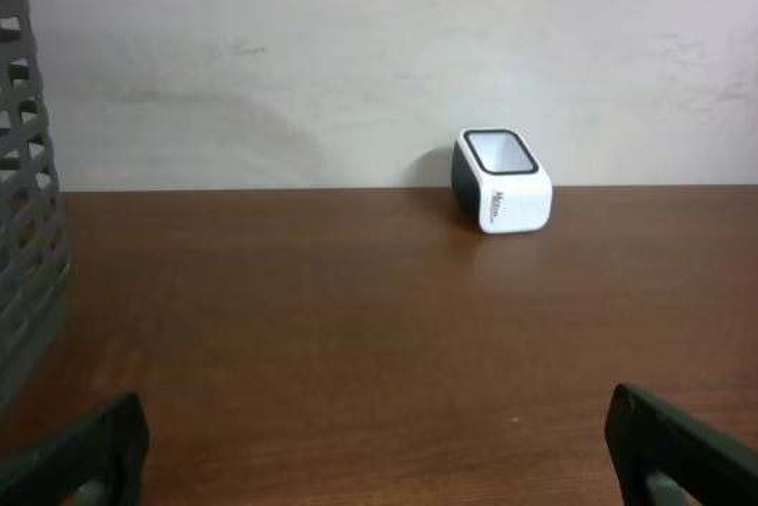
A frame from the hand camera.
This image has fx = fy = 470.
Operator: Still short of the grey basket at (6, 241) after the jaws advance 10 centimetres straight ahead? Answer in JSON.
Robot: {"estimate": true}
Operator: Which way is the grey basket at (6, 241) from the fingertips, left or right, and how far in centimetres? Answer in JSON. Count right as positive.
Robot: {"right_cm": -21.5}
